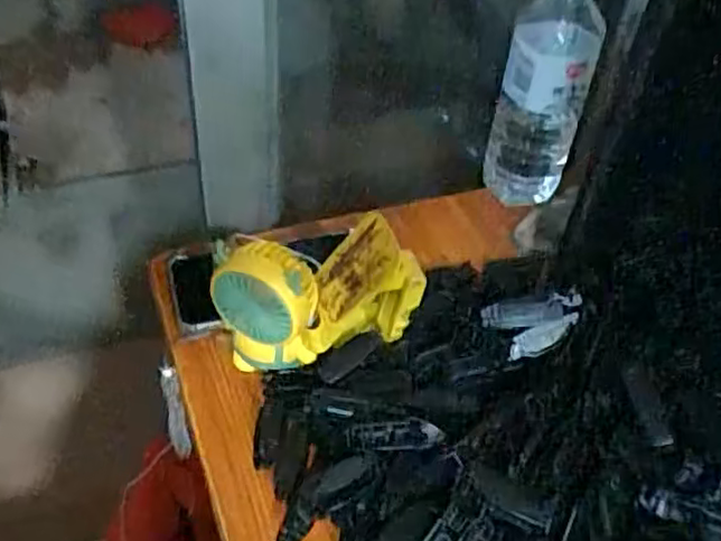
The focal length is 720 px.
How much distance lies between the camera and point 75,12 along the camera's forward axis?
1966mm

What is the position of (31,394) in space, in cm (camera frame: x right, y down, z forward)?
(-56.6, 21.4, 120.1)

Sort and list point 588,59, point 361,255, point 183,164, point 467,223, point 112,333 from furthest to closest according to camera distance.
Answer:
point 183,164, point 112,333, point 467,223, point 588,59, point 361,255

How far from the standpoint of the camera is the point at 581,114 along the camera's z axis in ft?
2.029

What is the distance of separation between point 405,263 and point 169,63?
4.646ft

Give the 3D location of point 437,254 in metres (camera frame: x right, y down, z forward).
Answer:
(0.067, -0.013, 0.641)

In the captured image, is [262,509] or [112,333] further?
[112,333]

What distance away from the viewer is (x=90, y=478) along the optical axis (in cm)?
111.1

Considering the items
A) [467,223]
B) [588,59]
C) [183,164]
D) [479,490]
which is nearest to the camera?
[479,490]

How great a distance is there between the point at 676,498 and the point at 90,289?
1275 millimetres

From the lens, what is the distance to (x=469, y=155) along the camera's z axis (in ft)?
2.216

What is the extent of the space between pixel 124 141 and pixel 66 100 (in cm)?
19.2

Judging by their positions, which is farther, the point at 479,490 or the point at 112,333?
the point at 112,333

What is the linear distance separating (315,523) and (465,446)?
9.9 cm

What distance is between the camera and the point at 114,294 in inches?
56.32

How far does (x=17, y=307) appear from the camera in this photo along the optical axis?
1416mm

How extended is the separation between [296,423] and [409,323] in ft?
0.346

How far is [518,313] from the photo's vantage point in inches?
18.31

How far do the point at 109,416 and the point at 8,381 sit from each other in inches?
7.43

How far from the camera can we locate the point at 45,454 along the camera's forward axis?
1128 mm

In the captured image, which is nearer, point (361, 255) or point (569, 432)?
point (569, 432)

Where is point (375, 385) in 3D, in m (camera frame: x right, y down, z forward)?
(0.009, 0.075, 0.464)

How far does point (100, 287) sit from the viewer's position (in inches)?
56.72
